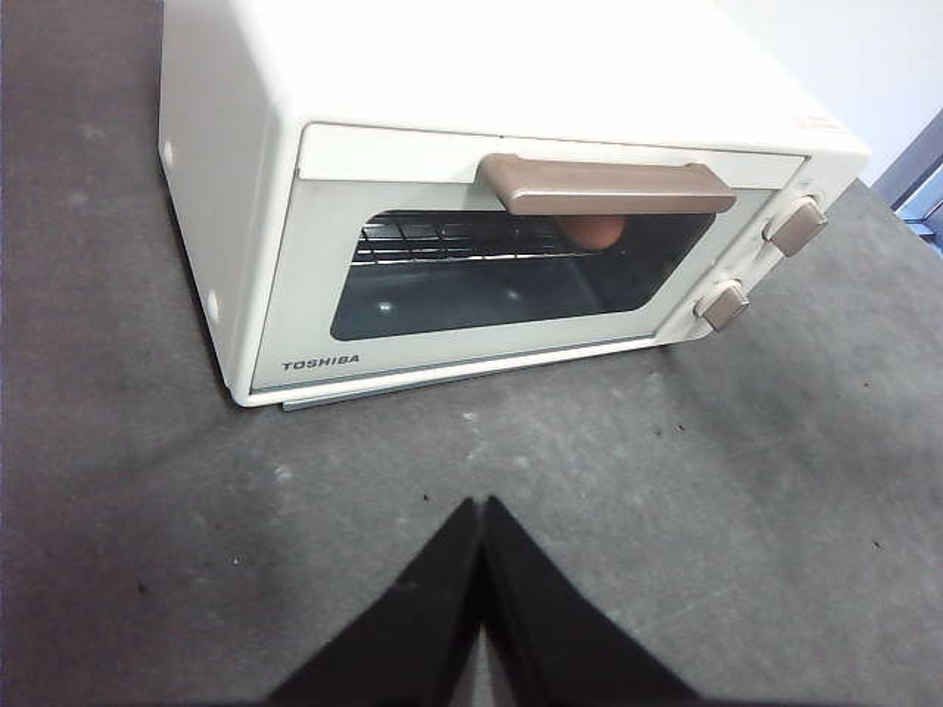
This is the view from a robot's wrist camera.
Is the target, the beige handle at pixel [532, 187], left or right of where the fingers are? Right
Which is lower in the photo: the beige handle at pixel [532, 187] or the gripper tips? The gripper tips
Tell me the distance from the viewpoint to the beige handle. Around 26.3 centimeters
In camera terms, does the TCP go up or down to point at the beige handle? Up
